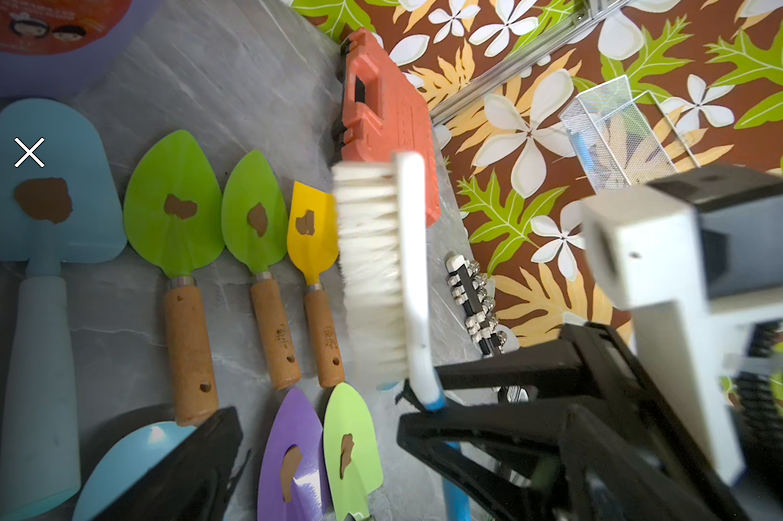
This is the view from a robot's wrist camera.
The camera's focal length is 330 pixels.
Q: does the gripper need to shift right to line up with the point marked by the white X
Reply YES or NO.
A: NO
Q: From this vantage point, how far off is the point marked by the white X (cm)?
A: 18.7 centimeters
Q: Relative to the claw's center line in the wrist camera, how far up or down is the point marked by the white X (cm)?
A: 4.5 centimeters up
